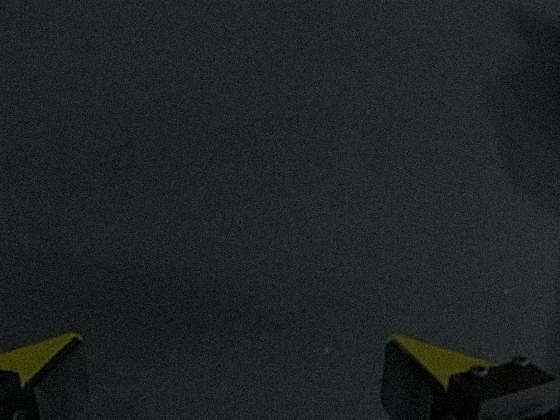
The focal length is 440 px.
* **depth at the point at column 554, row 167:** 21.4 centimeters
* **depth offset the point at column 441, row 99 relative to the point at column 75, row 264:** 3.2 centimeters
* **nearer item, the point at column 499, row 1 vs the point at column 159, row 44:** The point at column 159, row 44
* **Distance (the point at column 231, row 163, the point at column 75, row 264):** 8.0 centimeters
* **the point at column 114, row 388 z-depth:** 17.0 centimeters
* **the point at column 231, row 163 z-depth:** 18.1 centimeters
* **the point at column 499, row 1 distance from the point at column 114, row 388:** 28.7 centimeters
